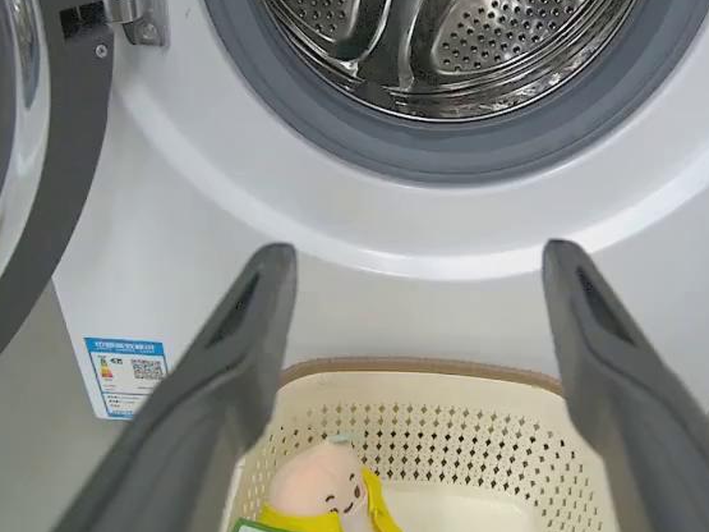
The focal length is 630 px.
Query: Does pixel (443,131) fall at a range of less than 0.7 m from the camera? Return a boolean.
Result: True
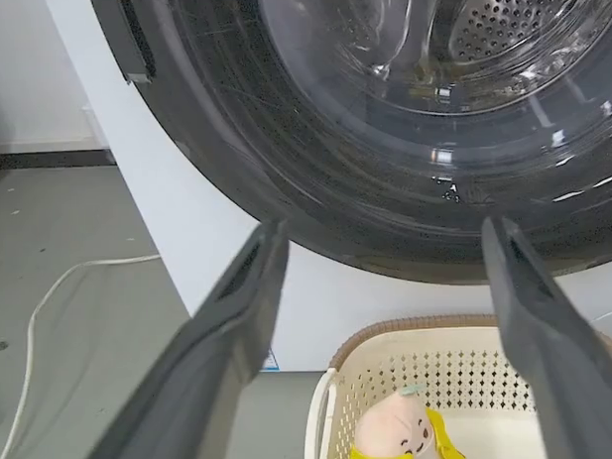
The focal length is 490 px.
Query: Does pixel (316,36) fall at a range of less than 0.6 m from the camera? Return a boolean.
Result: True
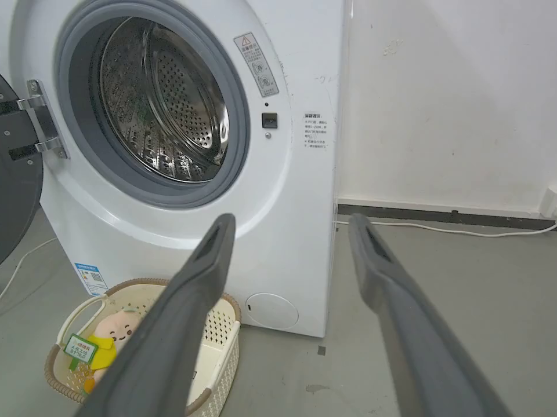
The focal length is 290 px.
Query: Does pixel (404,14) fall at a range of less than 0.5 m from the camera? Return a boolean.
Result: False
